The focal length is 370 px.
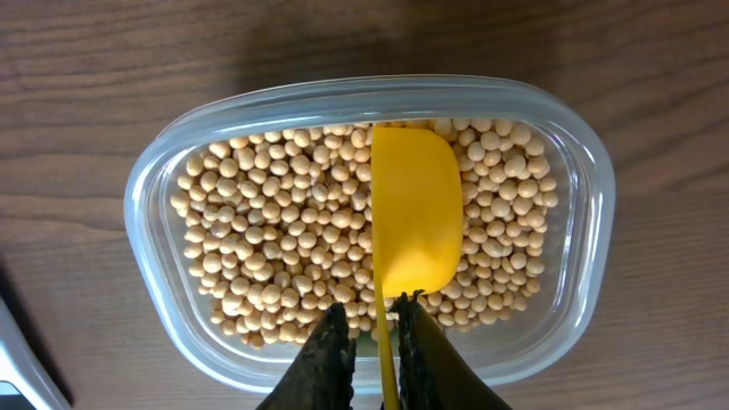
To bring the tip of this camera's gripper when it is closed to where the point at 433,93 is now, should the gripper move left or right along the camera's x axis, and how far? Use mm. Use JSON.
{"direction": "right", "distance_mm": 21}

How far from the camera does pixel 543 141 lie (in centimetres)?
12.1

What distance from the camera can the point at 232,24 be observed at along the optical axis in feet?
0.538

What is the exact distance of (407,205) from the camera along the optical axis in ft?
0.386

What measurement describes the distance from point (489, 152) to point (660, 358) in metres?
0.218

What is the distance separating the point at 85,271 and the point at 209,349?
13.0 cm

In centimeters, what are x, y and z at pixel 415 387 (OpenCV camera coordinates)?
(1.1, 3.9, 7.7)

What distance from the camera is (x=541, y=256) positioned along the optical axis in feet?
0.480

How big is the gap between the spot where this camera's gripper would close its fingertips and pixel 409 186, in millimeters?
49

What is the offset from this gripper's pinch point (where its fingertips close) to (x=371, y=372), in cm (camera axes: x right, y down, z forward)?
(0.5, 3.7, 6.1)

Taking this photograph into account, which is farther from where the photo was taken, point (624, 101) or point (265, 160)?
point (624, 101)

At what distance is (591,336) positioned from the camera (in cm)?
23.1

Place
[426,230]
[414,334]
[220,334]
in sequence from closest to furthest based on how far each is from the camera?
[414,334]
[426,230]
[220,334]

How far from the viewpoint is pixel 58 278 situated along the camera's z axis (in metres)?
0.225

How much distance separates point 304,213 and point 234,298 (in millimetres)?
45

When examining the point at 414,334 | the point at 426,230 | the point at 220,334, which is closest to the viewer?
the point at 414,334

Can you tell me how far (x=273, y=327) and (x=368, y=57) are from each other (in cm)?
12.5

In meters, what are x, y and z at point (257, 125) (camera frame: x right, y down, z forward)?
(-0.031, -0.023, 0.112)

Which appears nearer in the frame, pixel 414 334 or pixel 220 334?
pixel 414 334

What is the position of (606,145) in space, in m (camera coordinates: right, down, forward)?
(0.121, -0.028, 0.181)

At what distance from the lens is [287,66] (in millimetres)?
170

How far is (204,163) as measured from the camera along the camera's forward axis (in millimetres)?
130

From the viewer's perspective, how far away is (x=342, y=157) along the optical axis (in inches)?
5.36

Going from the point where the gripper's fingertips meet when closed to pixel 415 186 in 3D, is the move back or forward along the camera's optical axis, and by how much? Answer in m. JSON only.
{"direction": "forward", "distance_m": 0.024}

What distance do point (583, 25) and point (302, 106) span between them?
0.134 meters

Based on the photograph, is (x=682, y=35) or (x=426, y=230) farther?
(x=682, y=35)

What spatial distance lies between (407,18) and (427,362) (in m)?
0.145
